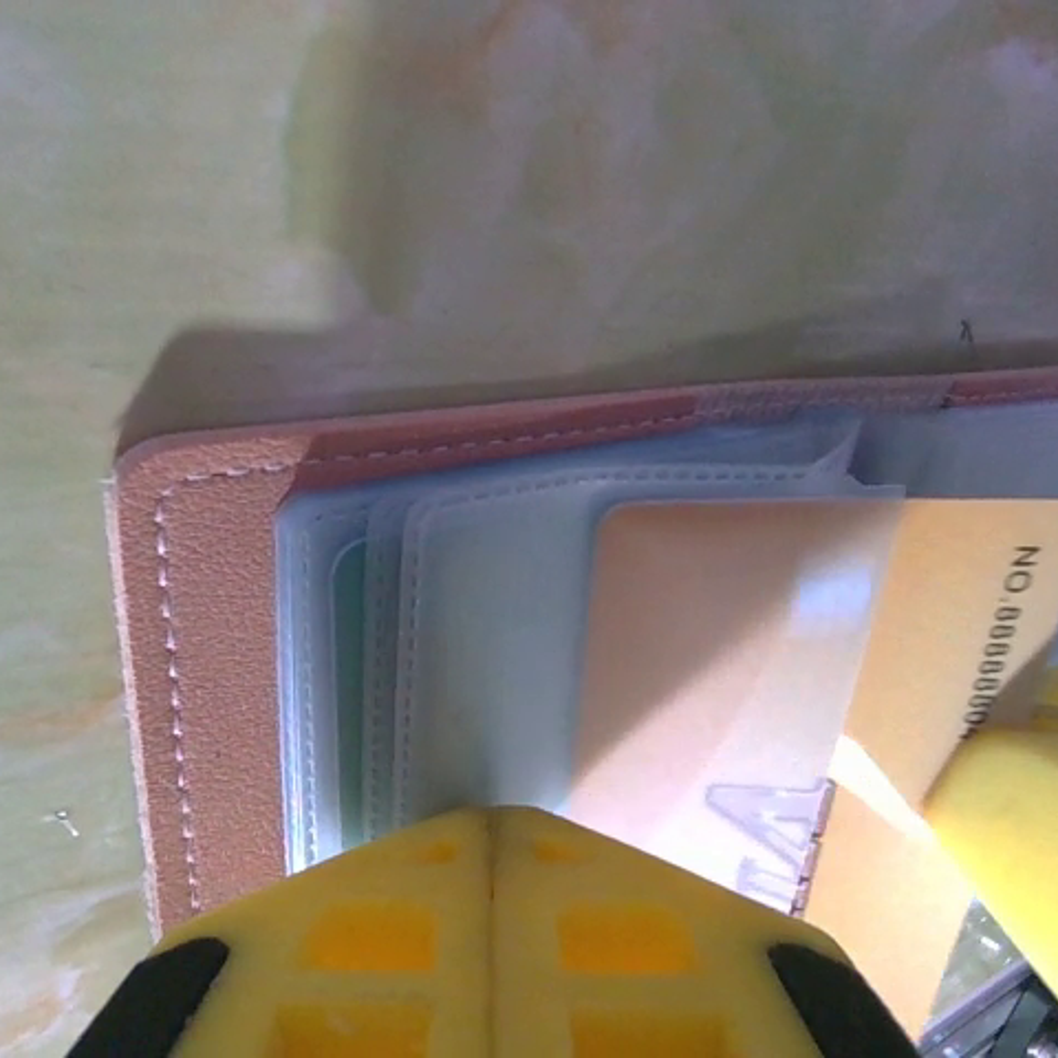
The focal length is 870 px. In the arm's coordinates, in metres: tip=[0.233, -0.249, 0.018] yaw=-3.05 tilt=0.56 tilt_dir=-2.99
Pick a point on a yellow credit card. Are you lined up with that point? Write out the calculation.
Yellow credit card: pixel (981, 618)
Spot straight below the gripper: (492, 799)
Error right in the picture ~ 0.051 m
Error up in the picture ~ 0.017 m
Picture right, in the arm's axes = (cos(yaw), sin(yaw)) = (cos(-3.05), sin(-3.05)) = (-0.996, -0.091)
Picture up, in the arm's axes = (-sin(yaw), cos(yaw)) = (0.091, -0.996)
Move = error right * picture right + error up * picture up = 0.051 * (-0.996, -0.091) + 0.017 * (0.091, -0.996) = (-0.049, -0.022) m
Goal = tip + move = (0.233, -0.249) + (-0.049, -0.022) = (0.184, -0.271) m
Length of the move = sqrt((-0.049)**2 + (-0.022)**2) = 0.054 m
Lined up (within 0.02 m)? 0.054 >= 0.02, so no
